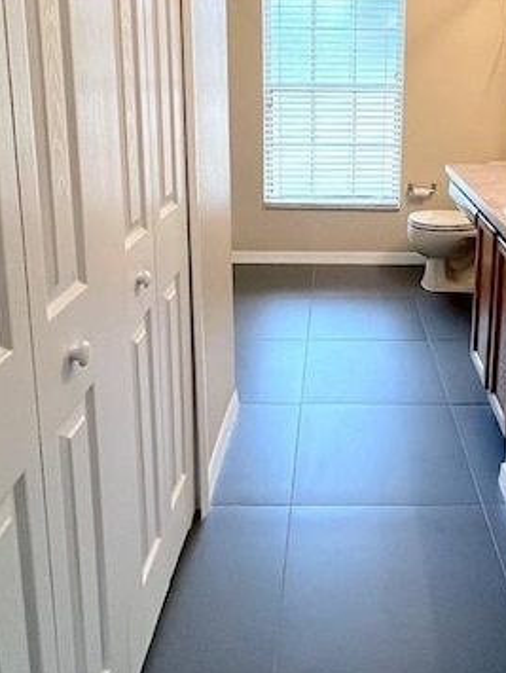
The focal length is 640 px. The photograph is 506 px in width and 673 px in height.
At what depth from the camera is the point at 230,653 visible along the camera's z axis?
1.84 m

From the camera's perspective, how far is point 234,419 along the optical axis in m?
2.75

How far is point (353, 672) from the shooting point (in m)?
1.75

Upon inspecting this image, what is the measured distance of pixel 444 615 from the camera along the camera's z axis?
6.12ft

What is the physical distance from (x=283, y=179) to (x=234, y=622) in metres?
3.19

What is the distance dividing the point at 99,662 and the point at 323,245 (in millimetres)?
3466

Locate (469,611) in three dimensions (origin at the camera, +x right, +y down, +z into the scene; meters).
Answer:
(0.60, 0.71, 1.87)

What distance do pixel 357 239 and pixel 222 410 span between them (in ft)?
7.79

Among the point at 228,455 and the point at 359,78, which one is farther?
the point at 359,78

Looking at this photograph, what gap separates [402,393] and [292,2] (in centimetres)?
276

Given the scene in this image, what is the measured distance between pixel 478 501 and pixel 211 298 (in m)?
1.13

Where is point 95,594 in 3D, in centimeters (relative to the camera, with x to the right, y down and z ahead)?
(-28, 46, 144)

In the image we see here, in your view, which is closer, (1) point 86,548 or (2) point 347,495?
(1) point 86,548

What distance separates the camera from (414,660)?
1.76 metres

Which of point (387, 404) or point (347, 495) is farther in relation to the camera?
point (387, 404)

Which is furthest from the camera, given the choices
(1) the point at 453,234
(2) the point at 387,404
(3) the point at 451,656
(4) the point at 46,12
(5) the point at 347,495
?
(1) the point at 453,234

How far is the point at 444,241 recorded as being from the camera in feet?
12.3

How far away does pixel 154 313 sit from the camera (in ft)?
5.59

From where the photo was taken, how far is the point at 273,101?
14.0ft

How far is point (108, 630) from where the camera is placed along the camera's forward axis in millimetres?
1525

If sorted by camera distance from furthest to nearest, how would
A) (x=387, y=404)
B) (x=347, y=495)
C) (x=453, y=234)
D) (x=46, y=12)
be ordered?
(x=453, y=234) > (x=387, y=404) > (x=347, y=495) > (x=46, y=12)

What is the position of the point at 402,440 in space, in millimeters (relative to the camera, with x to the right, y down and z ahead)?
(608, 373, 2588)

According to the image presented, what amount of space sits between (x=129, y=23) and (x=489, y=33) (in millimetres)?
3416
